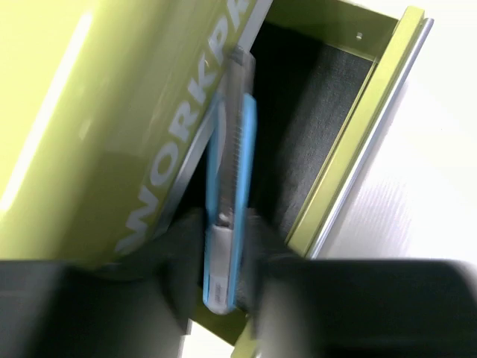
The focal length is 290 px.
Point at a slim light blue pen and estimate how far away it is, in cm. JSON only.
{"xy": [227, 194], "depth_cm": 13.2}
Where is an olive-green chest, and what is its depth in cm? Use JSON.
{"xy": [89, 112], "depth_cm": 7.2}
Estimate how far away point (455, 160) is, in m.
0.231
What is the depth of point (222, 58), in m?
0.114
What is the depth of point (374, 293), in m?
0.032
